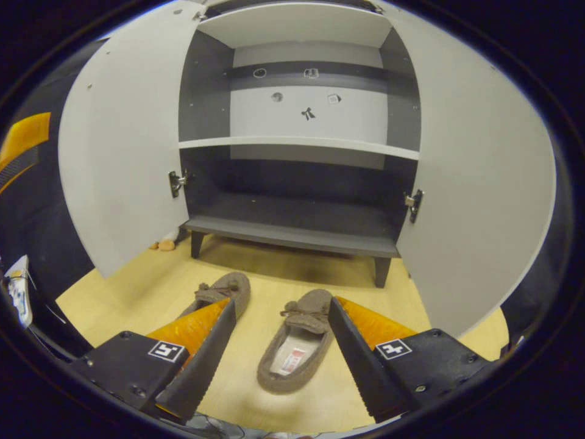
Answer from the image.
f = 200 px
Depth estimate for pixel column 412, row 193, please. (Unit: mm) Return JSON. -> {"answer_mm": 284}
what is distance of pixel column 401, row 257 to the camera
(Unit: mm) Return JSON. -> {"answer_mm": 293}
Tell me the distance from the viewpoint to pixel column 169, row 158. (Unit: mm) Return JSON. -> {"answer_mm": 325}
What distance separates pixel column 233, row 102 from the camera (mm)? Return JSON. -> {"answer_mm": 520}
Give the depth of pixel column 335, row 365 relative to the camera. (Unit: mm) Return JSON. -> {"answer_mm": 210}
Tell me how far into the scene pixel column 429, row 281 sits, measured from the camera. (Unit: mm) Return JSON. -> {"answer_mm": 195}
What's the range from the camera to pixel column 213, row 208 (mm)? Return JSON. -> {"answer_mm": 466}
